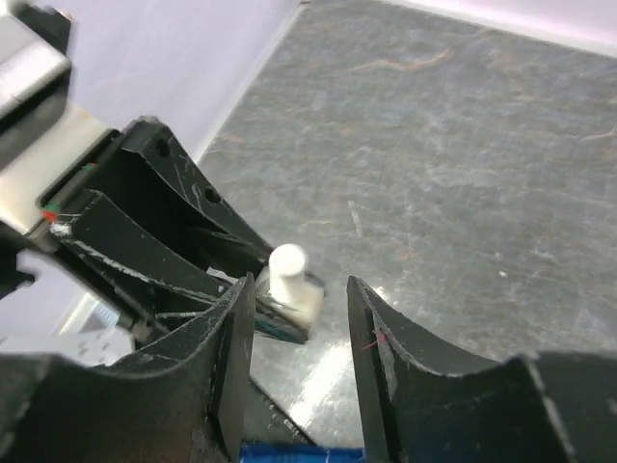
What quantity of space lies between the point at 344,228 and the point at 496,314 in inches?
10.14

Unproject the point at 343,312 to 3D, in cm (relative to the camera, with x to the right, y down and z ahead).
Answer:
(5.8, 12.4, 58.8)

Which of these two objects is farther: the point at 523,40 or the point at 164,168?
the point at 523,40

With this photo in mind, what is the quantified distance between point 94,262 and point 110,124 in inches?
25.70

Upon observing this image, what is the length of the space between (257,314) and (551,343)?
0.452 m

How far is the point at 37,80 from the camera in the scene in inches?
4.60

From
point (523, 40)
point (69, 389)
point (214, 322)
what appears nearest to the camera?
point (69, 389)

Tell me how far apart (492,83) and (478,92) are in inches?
0.93

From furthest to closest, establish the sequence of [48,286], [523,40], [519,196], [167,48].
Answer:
1. [48,286]
2. [167,48]
3. [523,40]
4. [519,196]

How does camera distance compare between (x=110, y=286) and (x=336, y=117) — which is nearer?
(x=110, y=286)

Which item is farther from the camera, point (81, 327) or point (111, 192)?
point (81, 327)

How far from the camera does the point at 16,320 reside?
74.8 centimetres

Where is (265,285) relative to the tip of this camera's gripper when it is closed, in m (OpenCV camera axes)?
(-0.019, 0.006, 0.040)

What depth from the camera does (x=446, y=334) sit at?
1.713ft

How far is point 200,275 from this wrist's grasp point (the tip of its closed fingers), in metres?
0.054

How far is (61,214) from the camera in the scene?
0.474 ft

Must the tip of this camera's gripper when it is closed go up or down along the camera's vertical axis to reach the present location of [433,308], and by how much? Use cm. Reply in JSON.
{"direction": "down", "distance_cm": 8.8}

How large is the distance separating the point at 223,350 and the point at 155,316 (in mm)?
113

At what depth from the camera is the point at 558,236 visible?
19.74 inches

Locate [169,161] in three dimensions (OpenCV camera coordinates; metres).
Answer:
(-0.063, -0.032, 0.173)

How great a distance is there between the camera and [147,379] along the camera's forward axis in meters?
0.048

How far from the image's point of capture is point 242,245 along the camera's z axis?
19.3cm

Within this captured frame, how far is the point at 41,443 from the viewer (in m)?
0.033

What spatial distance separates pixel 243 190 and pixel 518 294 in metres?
0.495

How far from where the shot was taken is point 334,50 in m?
0.742

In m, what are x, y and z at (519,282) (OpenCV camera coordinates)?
(0.287, 0.067, 0.505)

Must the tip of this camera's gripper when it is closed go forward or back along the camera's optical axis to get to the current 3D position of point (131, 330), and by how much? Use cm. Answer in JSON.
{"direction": "forward", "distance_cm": 5.6}
